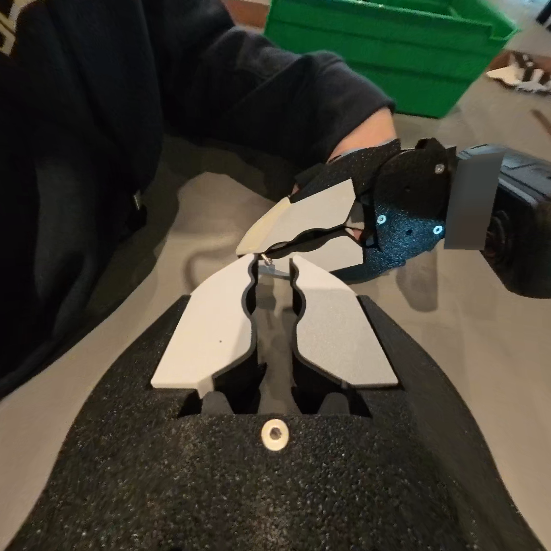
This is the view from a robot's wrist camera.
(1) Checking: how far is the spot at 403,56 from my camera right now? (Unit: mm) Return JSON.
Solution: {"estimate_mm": 286}
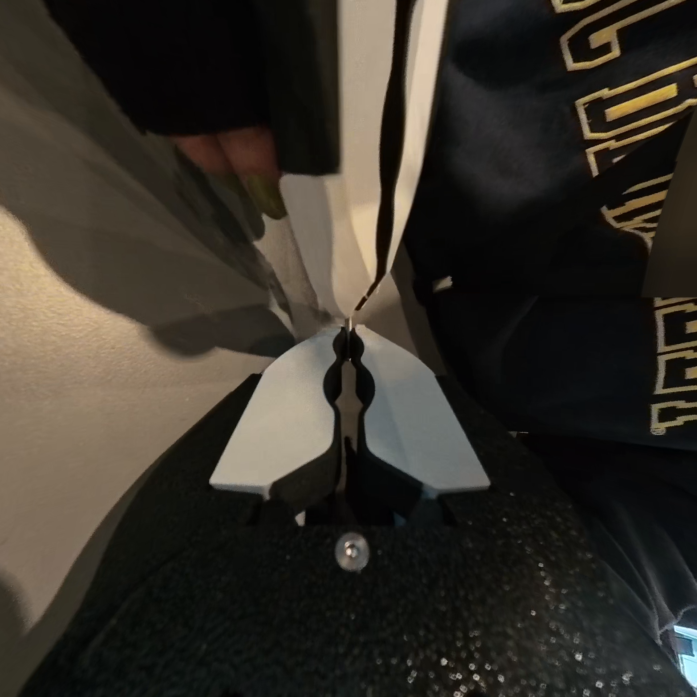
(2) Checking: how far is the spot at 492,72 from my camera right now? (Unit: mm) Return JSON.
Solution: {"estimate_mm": 126}
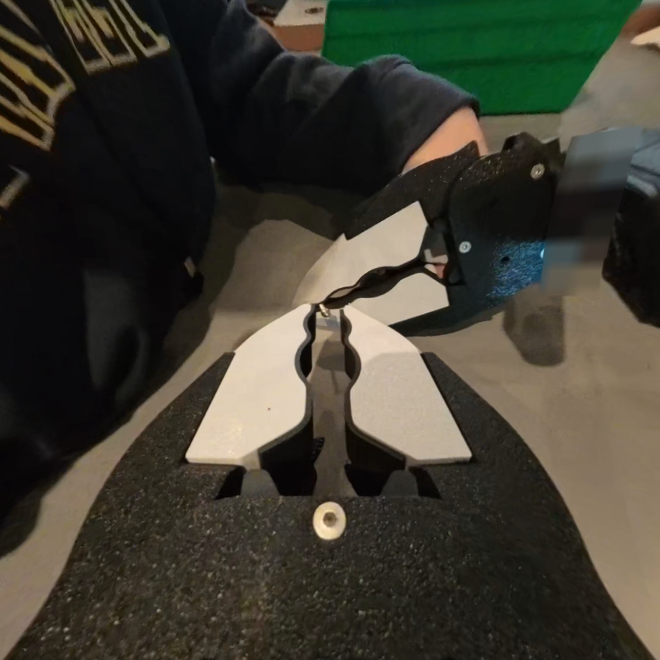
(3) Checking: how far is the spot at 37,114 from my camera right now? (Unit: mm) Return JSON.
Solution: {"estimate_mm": 121}
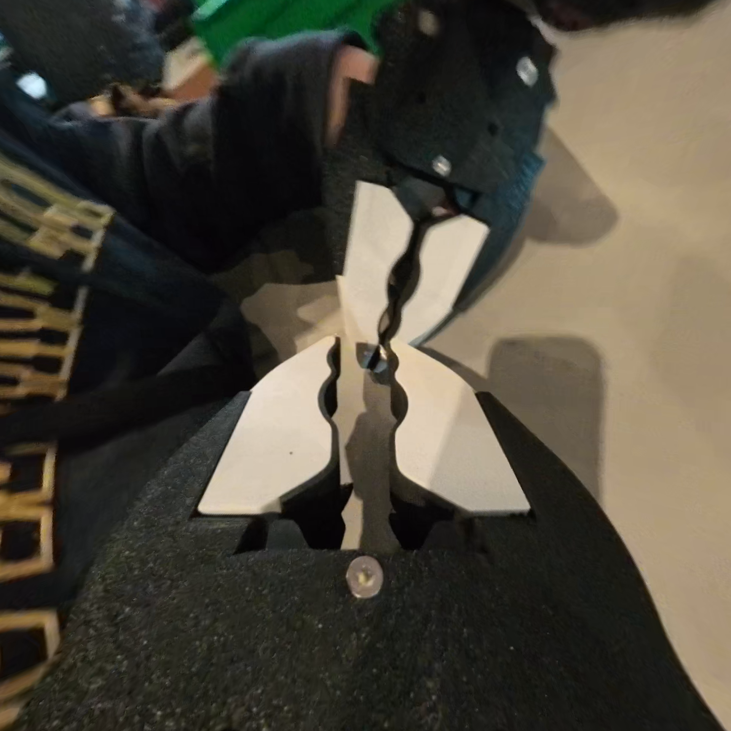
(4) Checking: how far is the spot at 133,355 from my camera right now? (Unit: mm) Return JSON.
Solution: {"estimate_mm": 144}
